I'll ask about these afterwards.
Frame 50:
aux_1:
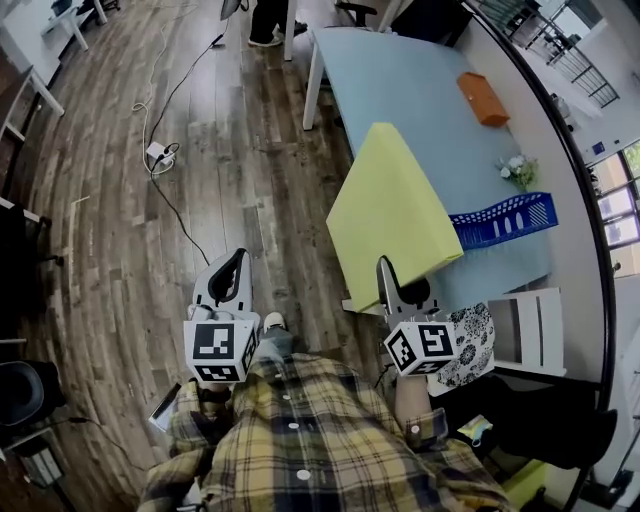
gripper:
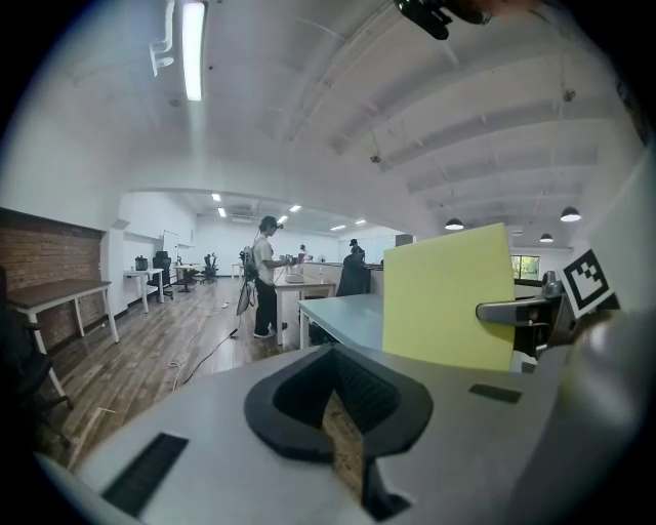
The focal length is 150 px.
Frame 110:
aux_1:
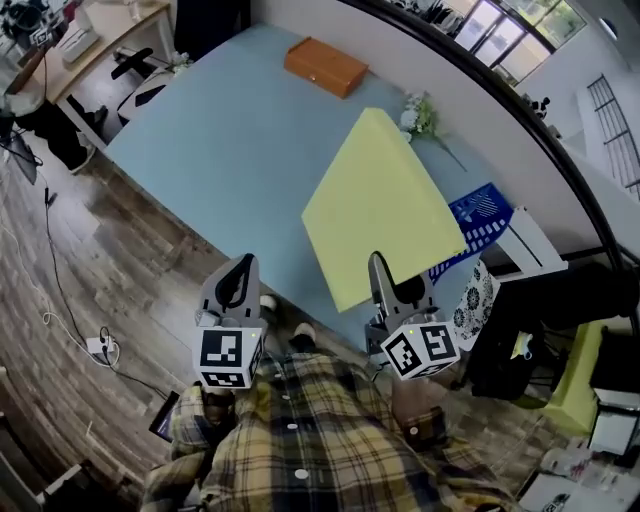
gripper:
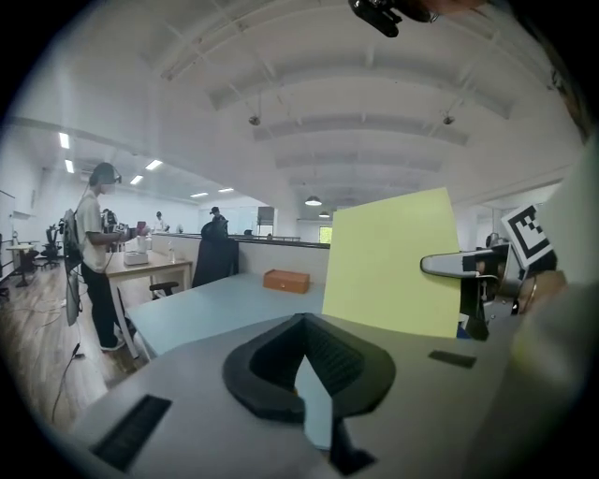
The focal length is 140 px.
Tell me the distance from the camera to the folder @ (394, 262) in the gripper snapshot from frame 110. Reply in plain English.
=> Approximately 0.22 m.
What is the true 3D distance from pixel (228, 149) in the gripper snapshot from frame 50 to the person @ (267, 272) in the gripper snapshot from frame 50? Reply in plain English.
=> About 2.45 m.
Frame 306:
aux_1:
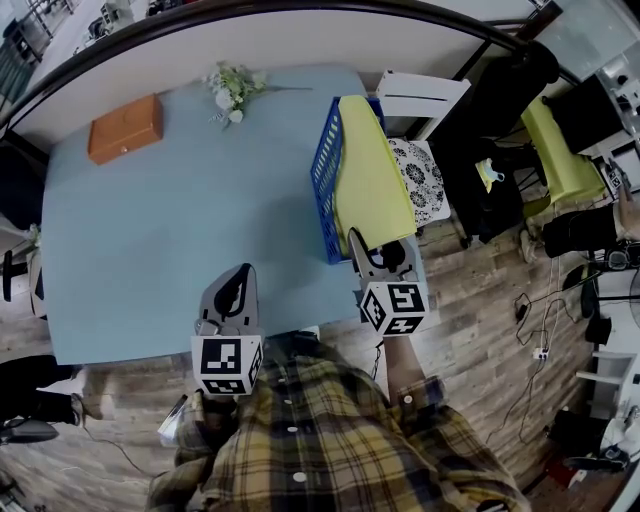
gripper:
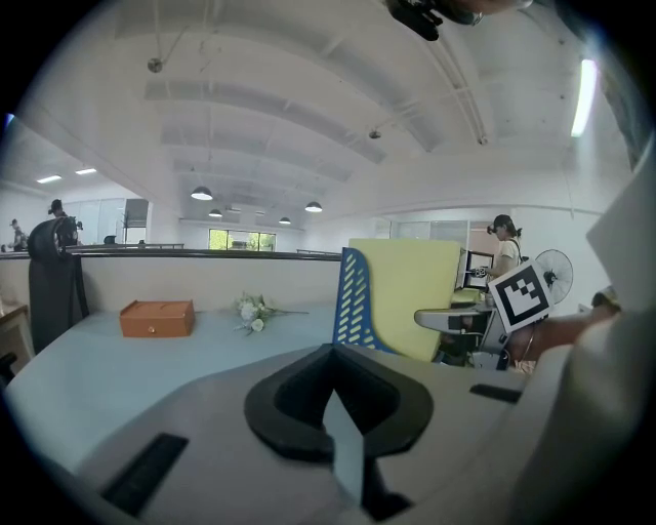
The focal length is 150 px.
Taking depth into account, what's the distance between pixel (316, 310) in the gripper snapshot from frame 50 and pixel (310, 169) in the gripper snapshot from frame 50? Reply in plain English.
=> My estimate is 3.03 m.
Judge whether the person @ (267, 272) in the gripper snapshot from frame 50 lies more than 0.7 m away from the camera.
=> Yep
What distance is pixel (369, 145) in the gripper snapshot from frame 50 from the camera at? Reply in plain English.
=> Its depth is about 2.59 m.
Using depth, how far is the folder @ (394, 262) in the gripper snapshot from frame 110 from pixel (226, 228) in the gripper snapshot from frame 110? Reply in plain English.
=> 1.07 m or so.
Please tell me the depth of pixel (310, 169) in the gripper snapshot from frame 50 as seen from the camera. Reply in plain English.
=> About 2.92 m.
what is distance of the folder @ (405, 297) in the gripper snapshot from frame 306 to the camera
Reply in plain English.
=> It's roughly 0.26 m from the lens.
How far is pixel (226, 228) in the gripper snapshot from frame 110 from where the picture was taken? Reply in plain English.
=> 0.99 m or so.
